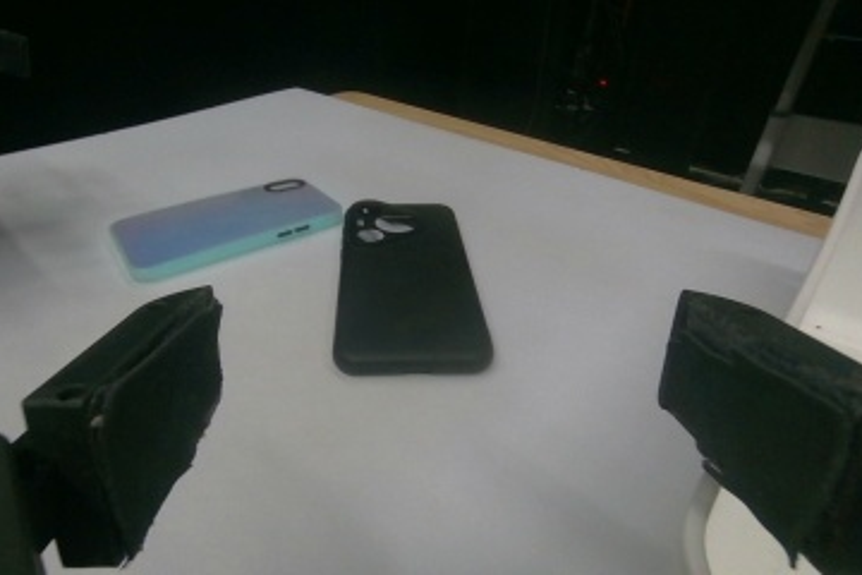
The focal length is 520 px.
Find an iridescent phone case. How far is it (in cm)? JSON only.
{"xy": [221, 224], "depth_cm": 35.6}
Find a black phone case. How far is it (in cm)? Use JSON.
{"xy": [408, 288], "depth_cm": 28.8}
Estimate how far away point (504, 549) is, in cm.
17.9
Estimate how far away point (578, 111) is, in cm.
180.1
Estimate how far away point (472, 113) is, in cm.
167.7
